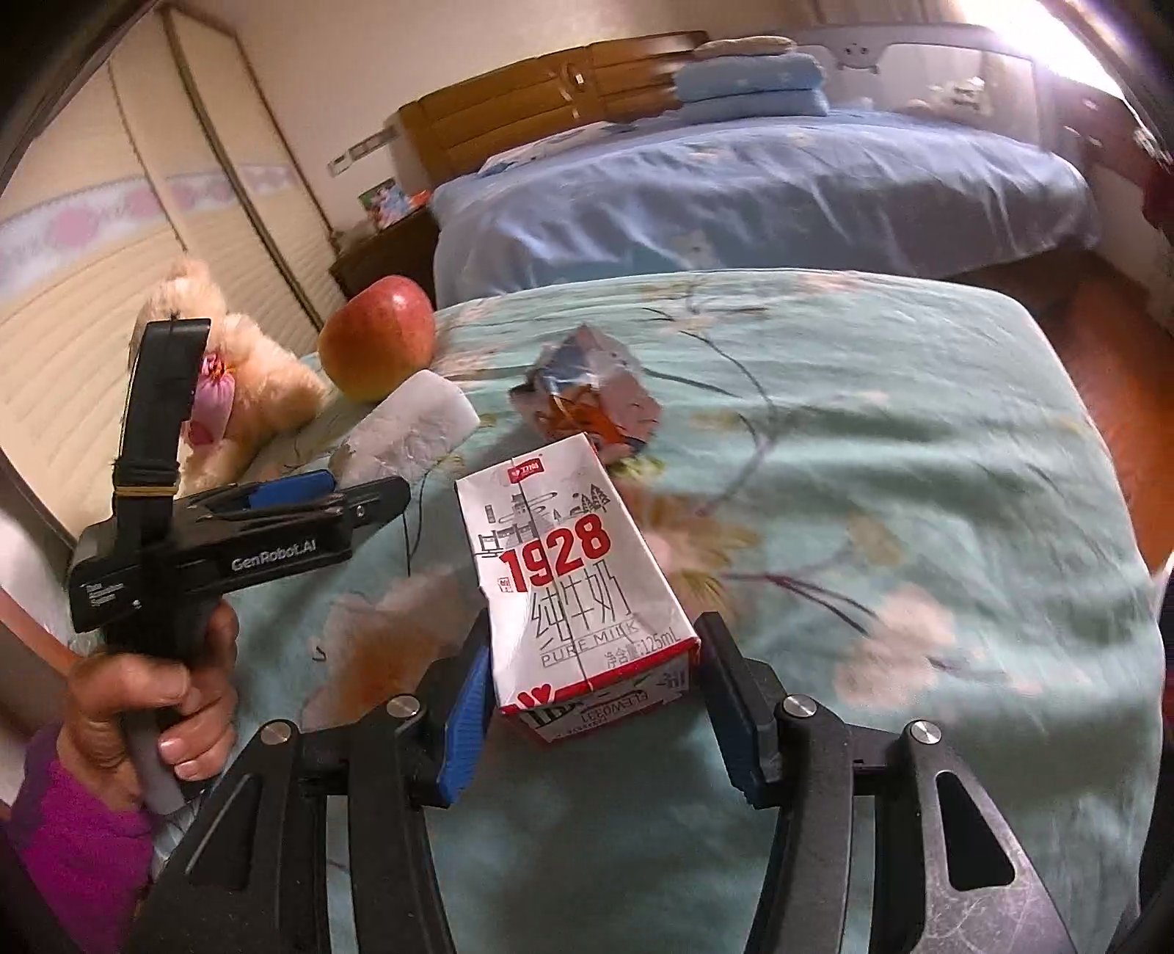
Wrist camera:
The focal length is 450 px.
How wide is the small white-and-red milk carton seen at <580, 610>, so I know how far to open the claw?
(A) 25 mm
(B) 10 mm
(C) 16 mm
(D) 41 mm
D
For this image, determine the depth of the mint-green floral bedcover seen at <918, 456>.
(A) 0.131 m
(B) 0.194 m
A
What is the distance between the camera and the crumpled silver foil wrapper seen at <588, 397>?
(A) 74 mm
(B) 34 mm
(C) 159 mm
C
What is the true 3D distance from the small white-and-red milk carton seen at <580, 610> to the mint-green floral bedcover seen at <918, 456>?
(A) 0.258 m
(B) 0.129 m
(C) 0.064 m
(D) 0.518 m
B
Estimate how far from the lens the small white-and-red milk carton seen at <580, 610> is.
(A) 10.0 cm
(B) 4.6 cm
A
